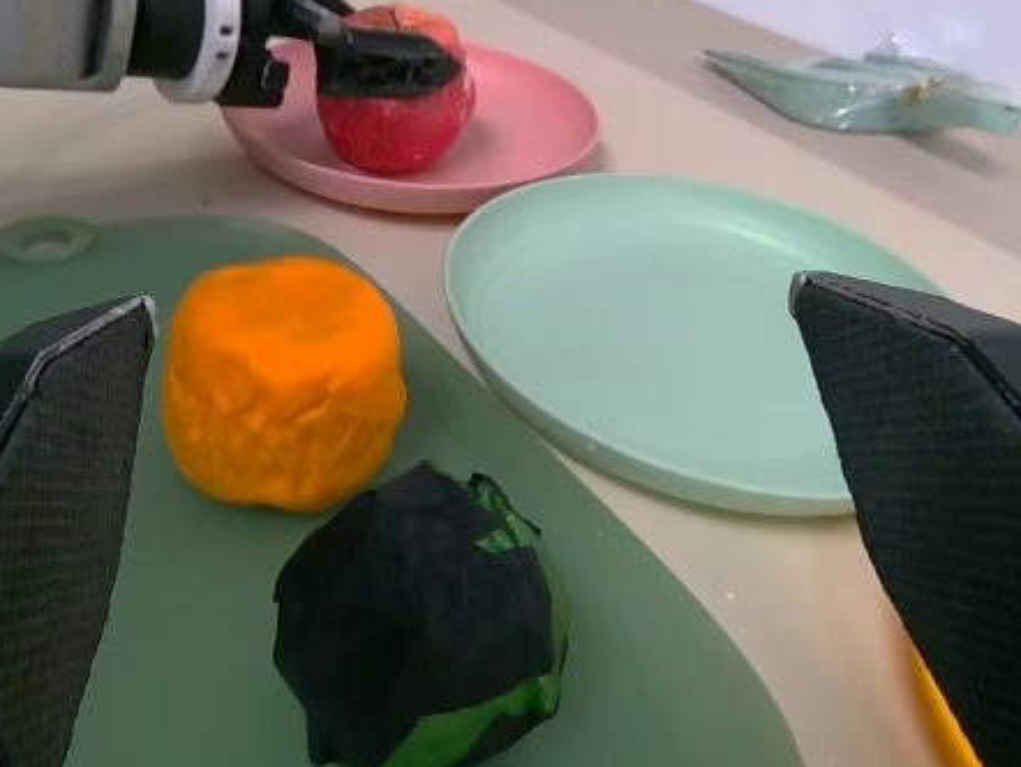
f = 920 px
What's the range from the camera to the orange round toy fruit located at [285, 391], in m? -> 0.23 metres
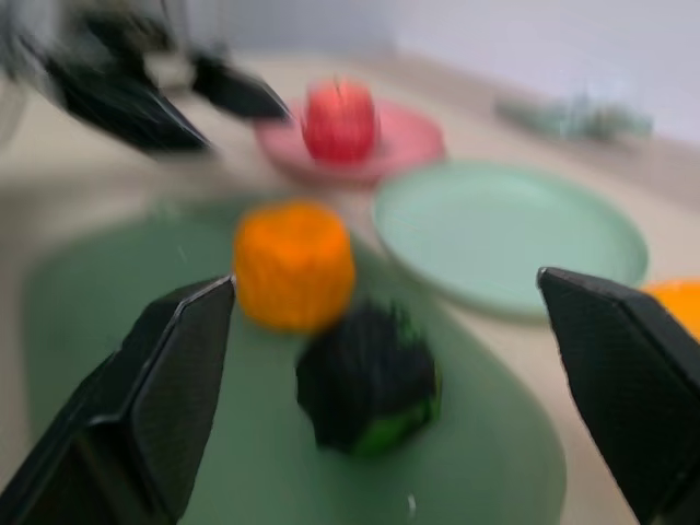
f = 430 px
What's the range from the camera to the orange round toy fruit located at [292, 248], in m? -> 0.21 metres
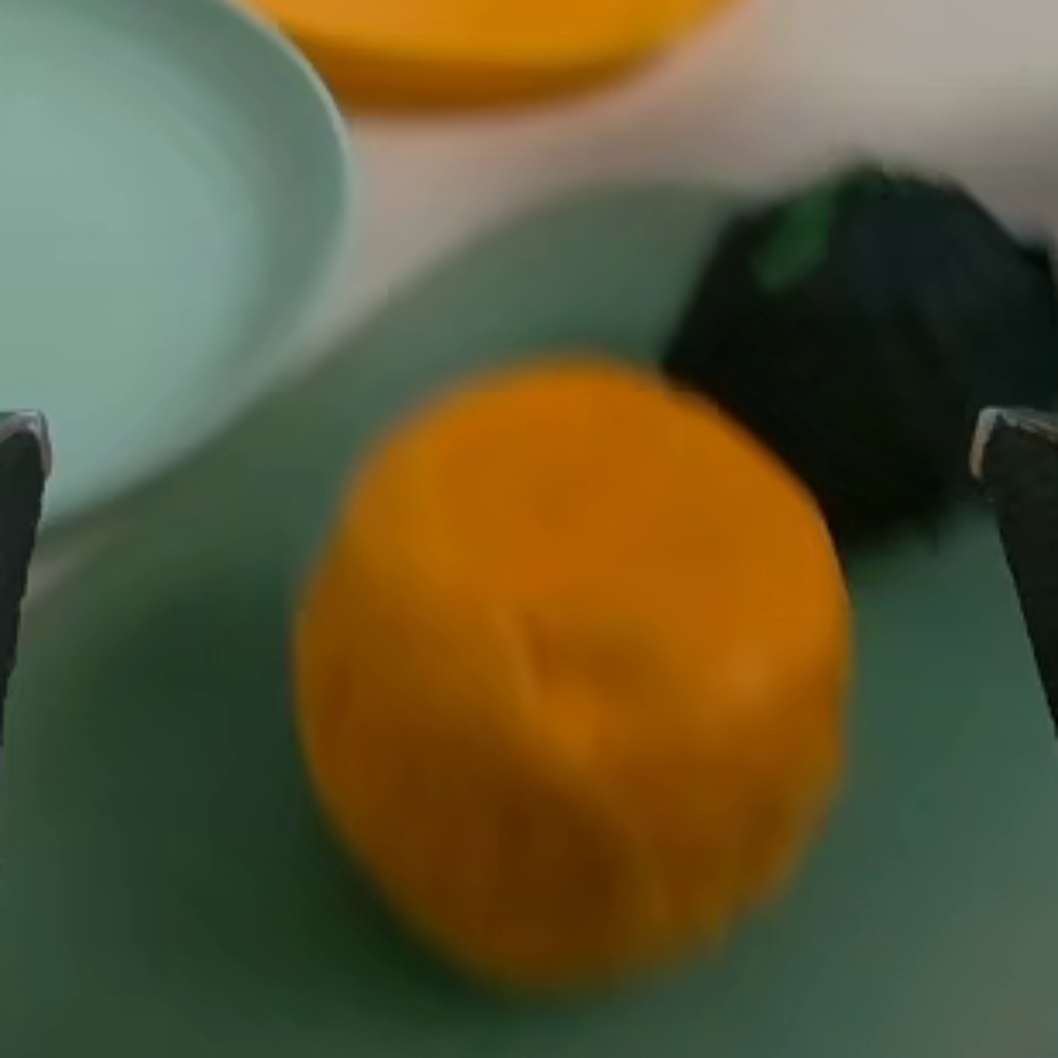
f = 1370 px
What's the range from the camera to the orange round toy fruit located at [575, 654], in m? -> 0.14 metres
